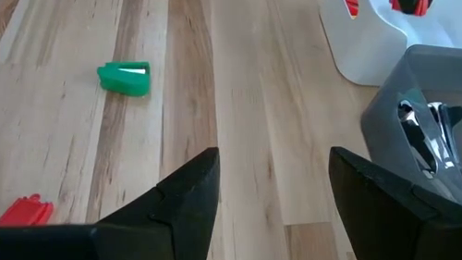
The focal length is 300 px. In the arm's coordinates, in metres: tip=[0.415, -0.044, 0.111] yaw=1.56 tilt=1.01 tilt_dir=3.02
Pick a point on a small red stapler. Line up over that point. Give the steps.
Small red stapler: at (24, 212)
Spot straight below the gripper: (233, 236)
Gap right in the picture ≈ -0.124 m
Gap up in the picture ≈ 0.002 m
Picture right, in the arm's axes = (cos(yaw), sin(yaw)) = (cos(1.56), sin(1.56)) = (0.011, 1.000)
Picture up, in the arm's axes = (-sin(yaw), cos(yaw)) = (-1.000, 0.011)
Move = gap right × picture right + gap up × picture up = -0.124 × (0.011, 1.000) + 0.002 × (-1.000, 0.011) = (-0.003, -0.124) m
Goal = tip + move = (0.415, -0.044) + (-0.003, -0.124) = (0.412, -0.168) m
Distance to move = √((-0.003)² + (-0.124)²) = 0.124 m
Lined up already (within 0.02 m)? 0.124 ≥ 0.02, so no
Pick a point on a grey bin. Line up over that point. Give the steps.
Grey bin: at (438, 141)
Spot straight below the gripper: (233, 236)
Gap right in the picture ≈ 0.119 m
Gap up in the picture ≈ 0.046 m
Picture right, in the arm's axes = (cos(yaw), sin(yaw)) = (cos(1.56), sin(1.56)) = (0.011, 1.000)
Picture up, in the arm's axes = (-sin(yaw), cos(yaw)) = (-1.000, 0.011)
Move = gap right × picture right + gap up × picture up = 0.119 × (0.011, 1.000) + 0.046 × (-1.000, 0.011) = (-0.045, 0.120) m
Goal = tip + move = (0.415, -0.044) + (-0.045, 0.120) = (0.370, 0.076) m
Distance to move = √((-0.045)² + 0.120²) = 0.128 m
Lined up already (within 0.02 m)? 0.128 ≥ 0.02, so no
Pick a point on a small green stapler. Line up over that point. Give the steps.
Small green stapler: at (125, 78)
Spot straight below the gripper: (233, 236)
Gap right in the picture ≈ -0.094 m
Gap up in the picture ≈ 0.106 m
Picture right, in the arm's axes = (cos(yaw), sin(yaw)) = (cos(1.56), sin(1.56)) = (0.011, 1.000)
Picture up, in the arm's axes = (-sin(yaw), cos(yaw)) = (-1.000, 0.011)
Move = gap right × picture right + gap up × picture up = -0.094 × (0.011, 1.000) + 0.106 × (-1.000, 0.011) = (-0.107, -0.093) m
Goal = tip + move = (0.415, -0.044) + (-0.107, -0.093) = (0.308, -0.137) m
Distance to move = √((-0.107)² + (-0.093)²) = 0.142 m
Lined up already (within 0.02 m)? 0.142 ≥ 0.02, so no
